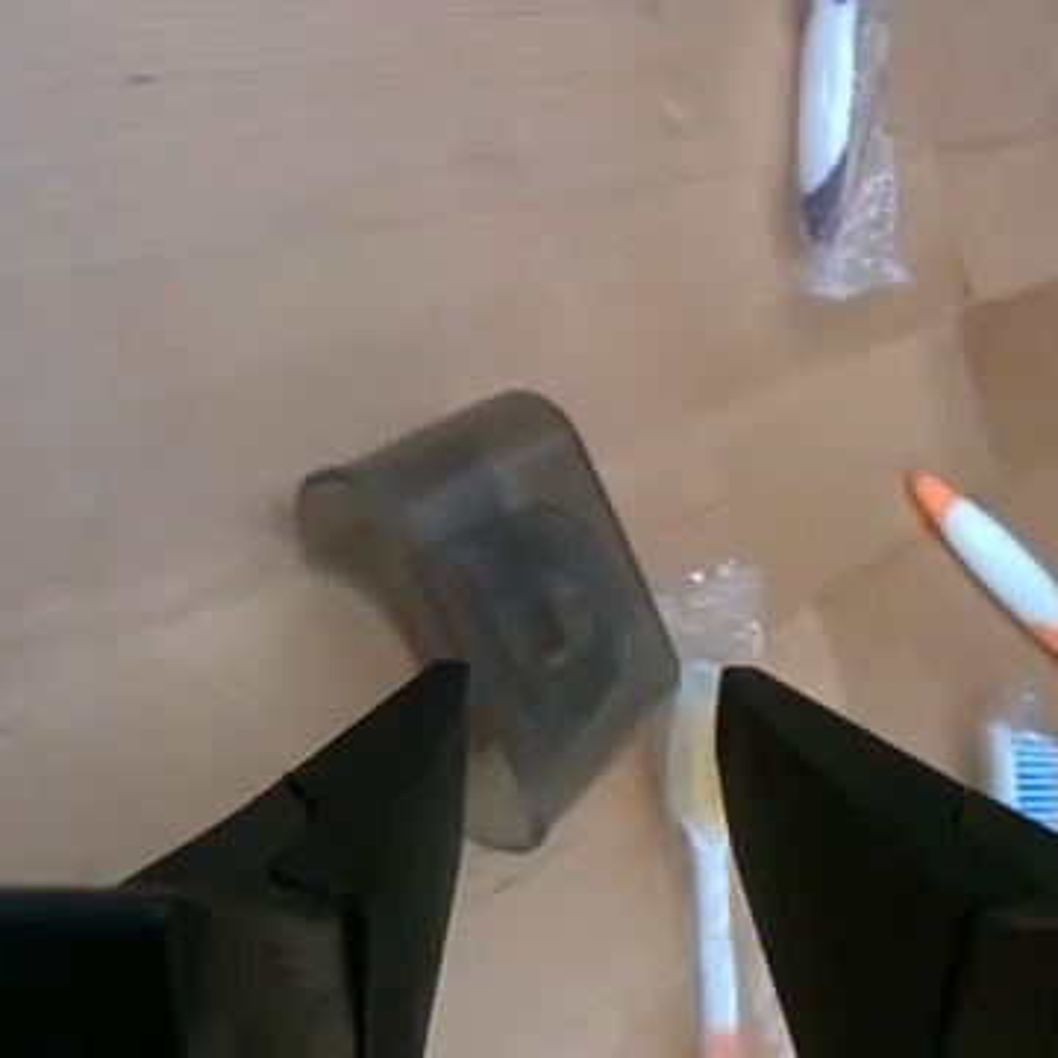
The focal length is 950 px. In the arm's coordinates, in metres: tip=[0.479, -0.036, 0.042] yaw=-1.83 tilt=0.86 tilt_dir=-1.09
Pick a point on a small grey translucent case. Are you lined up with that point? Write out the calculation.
Small grey translucent case: pixel (495, 601)
Going straight down, the gripper lands at: (510, 705)
Gap right in the picture ~ -0.002 m
Gap up in the picture ~ 0.013 m
Picture right, in the arm's axes = (cos(yaw), sin(yaw)) = (cos(-1.83), sin(-1.83)) = (-0.256, -0.967)
Picture up, in the arm's axes = (-sin(yaw), cos(yaw)) = (0.967, -0.256)
Move = gap right * picture right + gap up * picture up = -0.002 * (-0.256, -0.967) + 0.013 * (0.967, -0.256) = (0.013, -0.001) m
Target = tip + move = (0.479, -0.036) + (0.013, -0.001) = (0.492, -0.037) m
Distance to move = sqrt(0.013**2 + (-0.001)**2) = 0.013 m
Lined up (within 0.02 m)? 0.013 < 0.02, so yes
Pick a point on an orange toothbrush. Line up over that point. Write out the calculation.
Orange toothbrush: pixel (697, 853)
Going straight down, the gripper lands at: (510, 705)
Gap right in the picture ~ 0.063 m
Gap up in the picture ~ -0.027 m
Picture right, in the arm's axes = (cos(yaw), sin(yaw)) = (cos(-1.83), sin(-1.83)) = (-0.256, -0.967)
Picture up, in the arm's axes = (-sin(yaw), cos(yaw)) = (0.967, -0.256)
Move = gap right * picture right + gap up * picture up = 0.063 * (-0.256, -0.967) + (-0.027) * (0.967, -0.256) = (-0.042, -0.054) m
Target = tip + move = (0.479, -0.036) + (-0.042, -0.054) = (0.437, -0.090) m
Distance to move = sqrt((-0.042)**2 + (-0.054)**2) = 0.068 m
Already lined up (within 0.02 m)? 0.068 >= 0.02, so no
